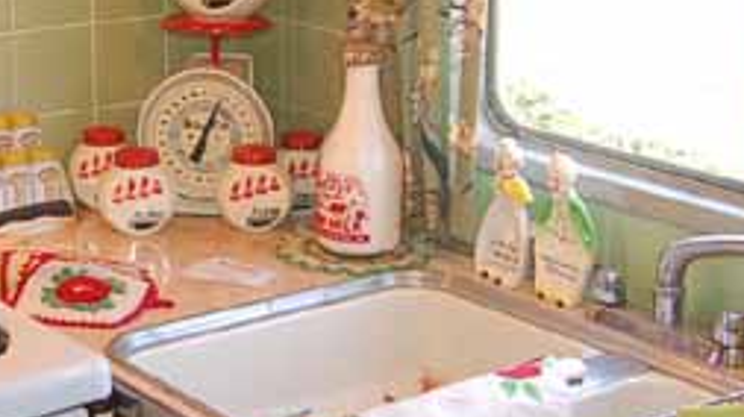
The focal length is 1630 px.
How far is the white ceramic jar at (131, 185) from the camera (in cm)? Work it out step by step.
Endpoints: (136, 144), (136, 235)
Real span ≈ 12.7 cm
Span in the image = 235 − 144 = 91 px
Distance = focal length × real span / span in the image = 1630 × 12.7 / 91 = 227.5 cm
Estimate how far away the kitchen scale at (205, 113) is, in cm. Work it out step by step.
Endpoints: (191, 17), (192, 214)
Real span ≈ 28.8 cm
Span in the image = √((192 − 191)² + (214 − 17)²) = 197 px
Distance = focal length × real span / span in the image = 1630 × 28.8 / 197 = 238.3 cm
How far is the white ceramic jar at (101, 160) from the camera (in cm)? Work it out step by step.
Endpoints: (117, 127), (78, 203)
Real span ≈ 12.5 cm
Span in the image = √((117 − 78)² + (203 − 127)²) = 85 px
Distance = focal length × real span / span in the image = 1630 × 12.5 / 85 = 239.7 cm
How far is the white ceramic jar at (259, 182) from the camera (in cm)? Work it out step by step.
Endpoints: (253, 142), (253, 232)
Real span ≈ 12.5 cm
Span in the image = 232 − 142 = 90 px
Distance = focal length × real span / span in the image = 1630 × 12.5 / 90 = 226.4 cm
